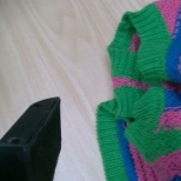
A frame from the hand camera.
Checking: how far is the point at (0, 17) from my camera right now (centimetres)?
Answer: 30.6 centimetres.
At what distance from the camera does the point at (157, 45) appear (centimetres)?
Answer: The depth is 17.5 centimetres.
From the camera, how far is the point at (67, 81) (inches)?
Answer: It's about 9.3 inches away.
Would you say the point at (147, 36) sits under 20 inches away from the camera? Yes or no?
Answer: yes
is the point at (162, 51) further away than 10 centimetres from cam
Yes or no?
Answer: yes
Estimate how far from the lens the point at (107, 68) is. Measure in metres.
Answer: Looks like 0.227 metres.
